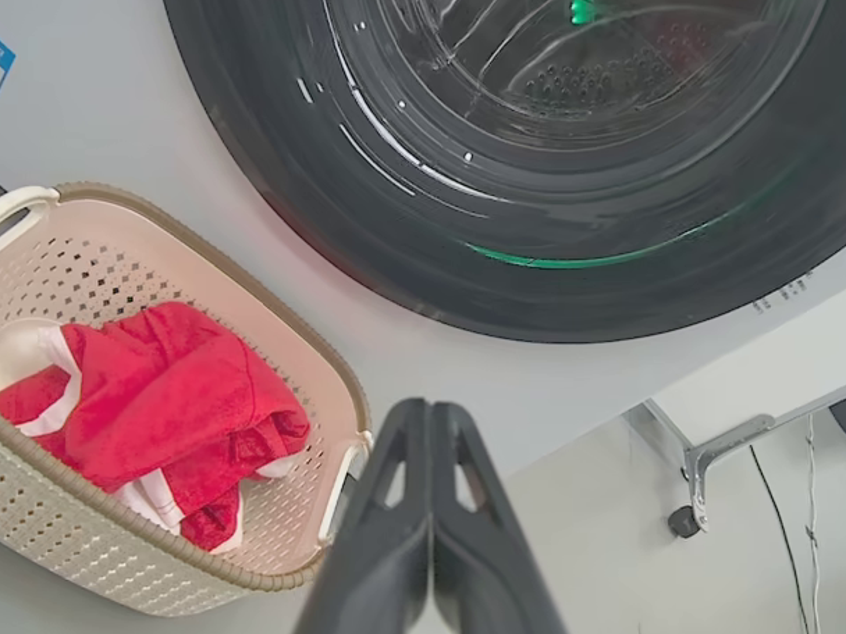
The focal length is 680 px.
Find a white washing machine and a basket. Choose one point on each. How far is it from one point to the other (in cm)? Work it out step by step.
White washing machine: at (592, 89), depth ≈ 43.5 cm
Basket: at (98, 256), depth ≈ 46.9 cm
Gap across the image ≈ 35.1 cm
Depth gap = 46.9 − 43.5 = 3.4 cm
Straight-line distance = √(gap across the image² + depth gap²) = √(35.1² + 3.4²) = 35.3 cm
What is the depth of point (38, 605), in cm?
40.3
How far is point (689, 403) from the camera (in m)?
1.220
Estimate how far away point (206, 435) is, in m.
0.426
